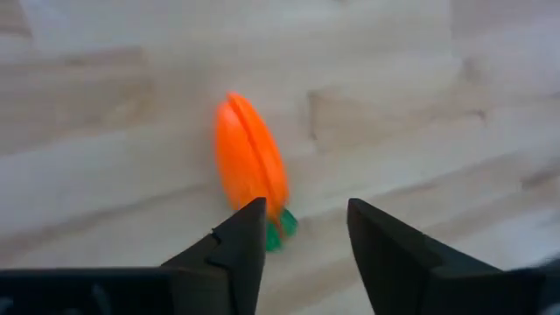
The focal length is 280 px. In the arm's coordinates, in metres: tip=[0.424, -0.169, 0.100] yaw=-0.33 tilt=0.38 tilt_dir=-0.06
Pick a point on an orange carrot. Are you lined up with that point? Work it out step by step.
Orange carrot: pixel (251, 171)
Where the gripper would land: (269, 175)
Error right in the image ≈ -0.010 m
Error up in the image ≈ 0.003 m
Image right, in the arm's axes = (cos(yaw), sin(yaw)) = (cos(-0.33), sin(-0.33)) = (0.946, -0.324)
Image up, in the arm's axes = (-sin(yaw), cos(yaw)) = (0.324, 0.946)
Move = error right · image right + error up · image up = -0.010 · (0.946, -0.324) + 0.003 · (0.324, 0.946) = (-0.008, 0.006) m
New position = tip + move = (0.424, -0.169) + (-0.008, 0.006) = (0.416, -0.163) m
Length of the move = √((-0.008)² + 0.006²) = 0.010 m
Lined up (within 0.02 m)? 0.010 < 0.02, so yes
